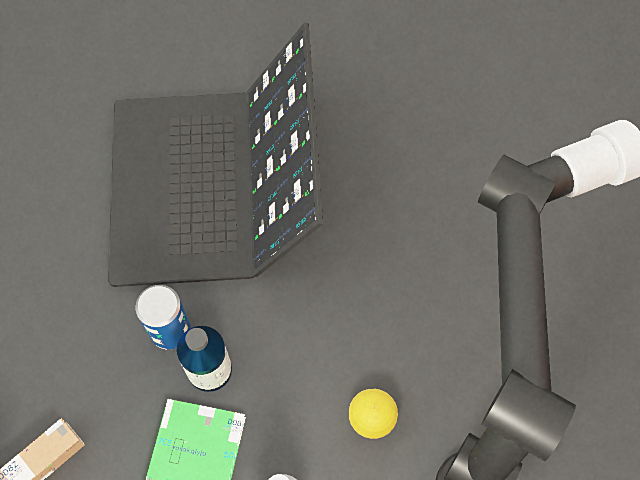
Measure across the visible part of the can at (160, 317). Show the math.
Real size ≈ 6.2 cm
Endpoints: (144, 326), (182, 307)
Apparent size = √((182 − 144)² + (326 − 307)²) = 42 px
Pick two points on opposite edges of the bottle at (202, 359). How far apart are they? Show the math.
Real size ≈ 6.7 cm
Endpoints: (182, 366), (226, 351)
Apparent size = √((226 − 182)² + (366 − 351)²) = 46 px
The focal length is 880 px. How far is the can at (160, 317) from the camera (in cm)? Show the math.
Depth = focal length × real size / apparent size = 880 × 6.2 / 42 = 129.9 cm
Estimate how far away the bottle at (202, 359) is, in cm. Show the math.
Depth = focal length × real size / apparent size = 880 × 6.7 / 46 = 128.2 cm
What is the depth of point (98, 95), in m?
1.593
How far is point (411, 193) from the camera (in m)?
1.511
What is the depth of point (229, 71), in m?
1.613
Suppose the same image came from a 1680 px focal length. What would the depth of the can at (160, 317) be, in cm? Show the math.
Depth = focal length × real size / apparent size = 1680 × 6.2 / 42 = 248.0 cm
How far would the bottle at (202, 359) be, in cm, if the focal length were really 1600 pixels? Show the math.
Depth = focal length × real size / apparent size = 1600 × 6.7 / 46 = 233.0 cm
